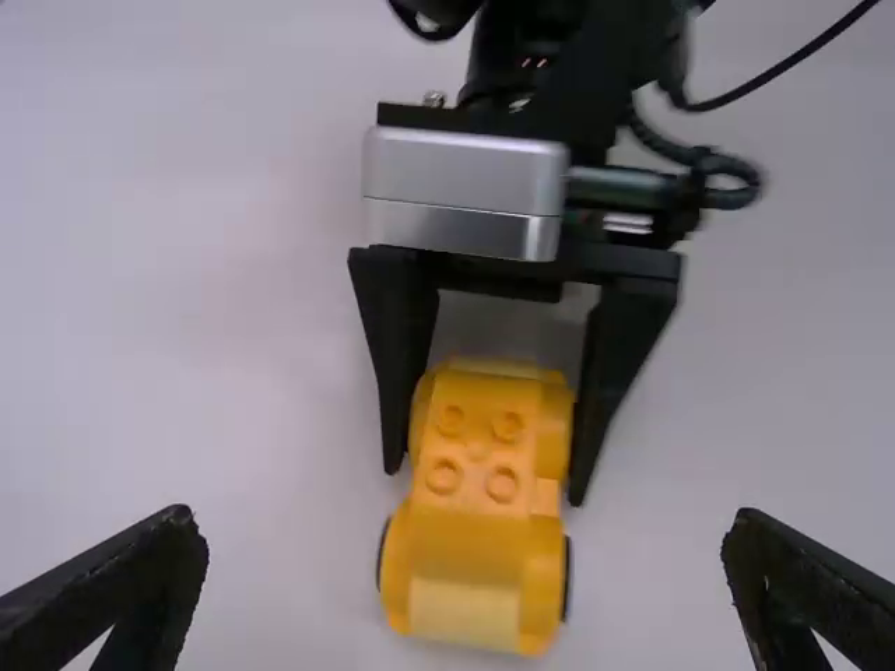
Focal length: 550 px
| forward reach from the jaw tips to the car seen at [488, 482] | 0.056 m. |
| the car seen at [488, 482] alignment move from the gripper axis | Right: 0.008 m, down: 0.036 m. |
